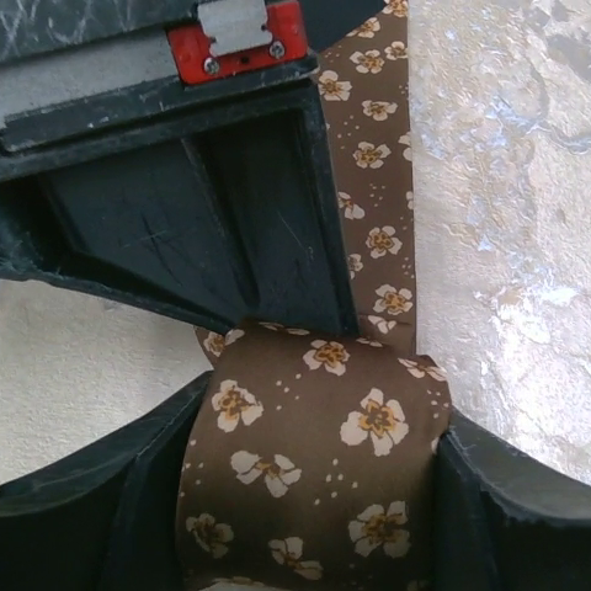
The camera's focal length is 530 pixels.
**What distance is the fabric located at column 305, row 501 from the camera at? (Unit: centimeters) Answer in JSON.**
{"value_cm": 9.7}

